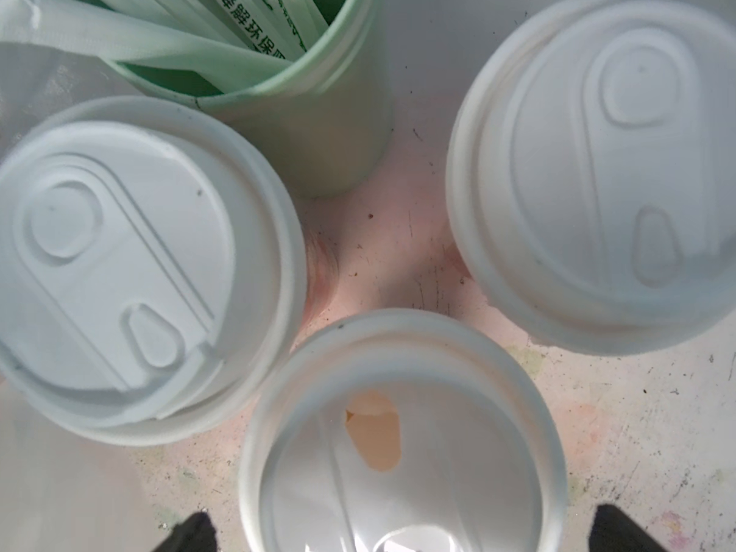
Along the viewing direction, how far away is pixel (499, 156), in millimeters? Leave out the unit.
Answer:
99
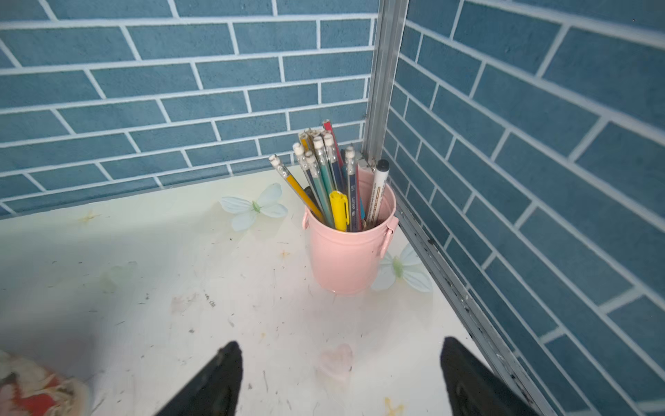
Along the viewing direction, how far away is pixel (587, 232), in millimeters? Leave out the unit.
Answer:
203
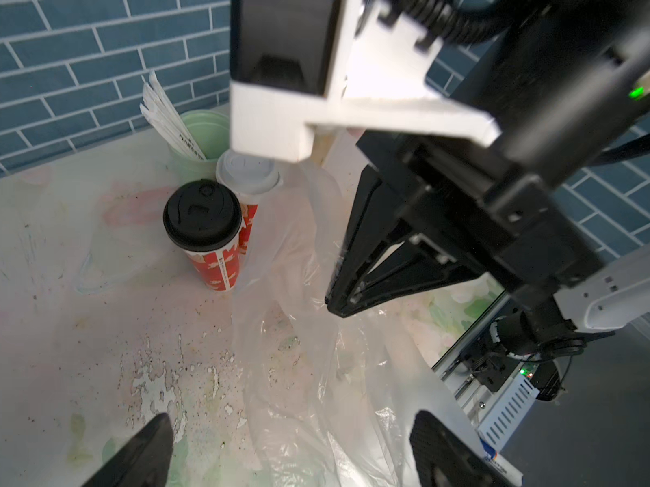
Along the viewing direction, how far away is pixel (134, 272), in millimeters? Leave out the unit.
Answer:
416
